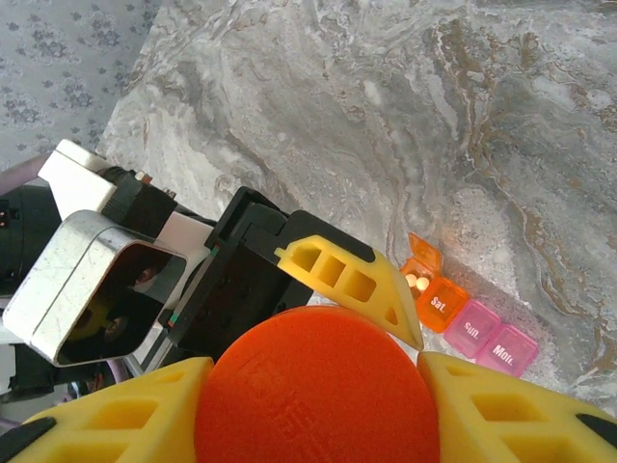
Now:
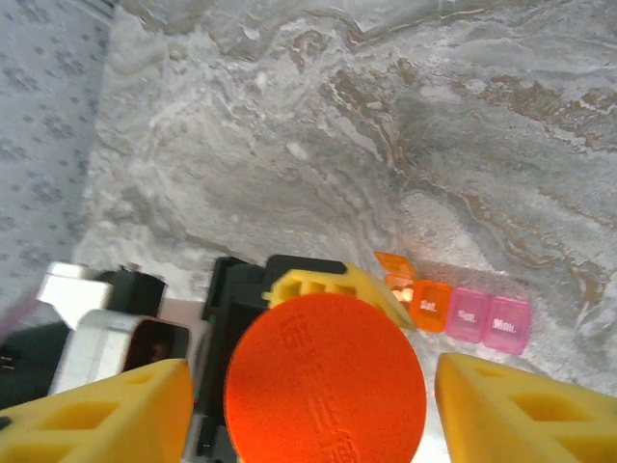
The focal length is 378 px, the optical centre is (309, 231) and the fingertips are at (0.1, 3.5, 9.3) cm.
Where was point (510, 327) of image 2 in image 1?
[509, 358]
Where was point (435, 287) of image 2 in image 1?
[452, 290]
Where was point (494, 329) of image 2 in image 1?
[492, 353]
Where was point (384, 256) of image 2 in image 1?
[416, 239]
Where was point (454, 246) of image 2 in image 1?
[490, 258]
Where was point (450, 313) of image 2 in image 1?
[456, 320]
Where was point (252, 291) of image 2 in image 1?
[265, 241]
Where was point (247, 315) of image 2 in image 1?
[253, 259]
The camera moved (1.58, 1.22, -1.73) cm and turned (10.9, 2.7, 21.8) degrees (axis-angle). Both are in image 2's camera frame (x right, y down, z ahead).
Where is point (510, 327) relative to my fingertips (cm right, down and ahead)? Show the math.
Same point in image 1: (509, 358)
Lens distortion: small
Corrected for the turn = (509, 358) rotated by (-10.9, -2.7, -21.8) degrees = (546, 351)
Shift in x = 546 - 510 = 36 px
Pixels from centre = 546 - 309 = 237 px
Depth = (focal length * move right - pixels from centre * move ahead) / shift = (378 * 1.58 - 237 * (-1.73)) / 36 = (597.24 - (-410.01)) / 36 = 1007.25 / 36 = 28.0 cm
Right of the camera: about 15.0 cm
Down from the camera: about 7.2 cm
From the fingertips = (right, down, depth) - fingertips = (15.0, 7.2, 28.0) - (0.1, 3.5, 9.3) = (14.9, 3.7, 18.7) cm
Between the fingers? no
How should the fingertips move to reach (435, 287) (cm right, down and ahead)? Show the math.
Same point in image 1: (452, 290)
Lens distortion: small
Corrected for the turn = (452, 290) rotated by (-10.9, -2.7, -21.8) degrees = (462, 307)
Shift in x = 462 - 435 = 27 px
Pixels from centre = 462 - 309 = 153 px
Depth = (focal length * move right - pixels from centre * move ahead) / shift = (378 * 1.58 - 153 * (-1.73)) / 27 = (597.24 - (-264.69)) / 27 = 861.93 / 27 = 31.9 cm
Right of the camera = (x - centre x) * depth / focal length = (435 - 309) * 31.9 / 378 = 10.6 cm
Down from the camera = (y - centre y) * depth / focal length = (287 - 231) * 31.9 / 378 = 4.7 cm
From the fingertips = (right, down, depth) - fingertips = (10.6, 4.7, 31.9) - (0.1, 3.5, 9.3) = (10.5, 1.2, 22.6) cm
Between the fingers? no
